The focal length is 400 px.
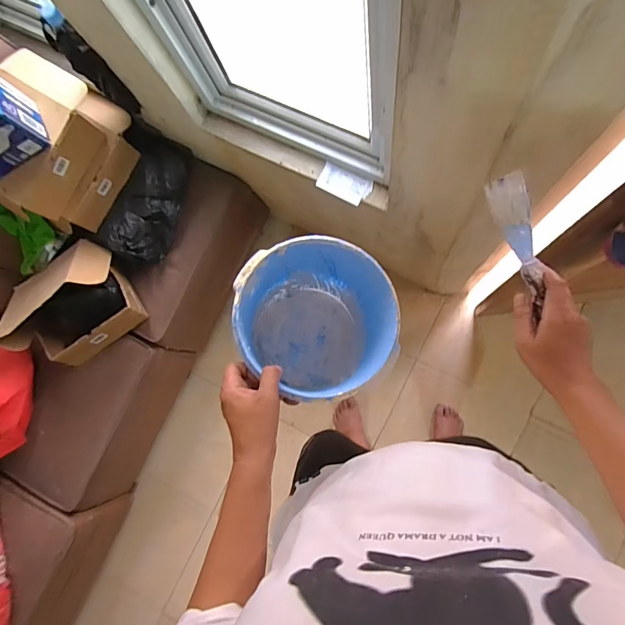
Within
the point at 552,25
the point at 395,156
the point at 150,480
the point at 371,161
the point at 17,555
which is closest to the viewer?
the point at 552,25

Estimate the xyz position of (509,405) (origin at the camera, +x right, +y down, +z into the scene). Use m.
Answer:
(0.658, 0.313, 1.291)

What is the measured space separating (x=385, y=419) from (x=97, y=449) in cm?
91.3

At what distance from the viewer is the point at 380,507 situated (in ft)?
1.148

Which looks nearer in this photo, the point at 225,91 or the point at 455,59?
the point at 455,59

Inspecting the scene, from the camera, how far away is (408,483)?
1.221 feet

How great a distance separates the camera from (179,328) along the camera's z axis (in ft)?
4.228

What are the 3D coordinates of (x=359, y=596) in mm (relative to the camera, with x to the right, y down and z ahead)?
(29, 176, 233)

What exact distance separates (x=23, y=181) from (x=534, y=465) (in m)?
1.630

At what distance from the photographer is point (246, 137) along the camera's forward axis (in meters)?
1.010

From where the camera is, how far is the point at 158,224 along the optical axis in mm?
1157

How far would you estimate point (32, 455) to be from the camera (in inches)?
47.25

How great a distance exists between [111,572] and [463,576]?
5.911 feet

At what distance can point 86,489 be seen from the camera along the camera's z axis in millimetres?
1180

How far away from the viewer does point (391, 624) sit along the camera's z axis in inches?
8.30

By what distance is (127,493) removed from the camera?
1.467m

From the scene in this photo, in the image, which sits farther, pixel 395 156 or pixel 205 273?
pixel 205 273

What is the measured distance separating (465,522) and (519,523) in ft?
0.135

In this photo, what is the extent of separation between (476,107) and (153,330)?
1018mm

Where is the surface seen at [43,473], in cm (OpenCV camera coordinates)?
(-81.4, 49.3, 119.4)

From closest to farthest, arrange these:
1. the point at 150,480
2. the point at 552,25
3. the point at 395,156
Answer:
the point at 552,25 → the point at 395,156 → the point at 150,480

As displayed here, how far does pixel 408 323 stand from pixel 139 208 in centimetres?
90.3

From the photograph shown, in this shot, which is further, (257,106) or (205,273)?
(205,273)
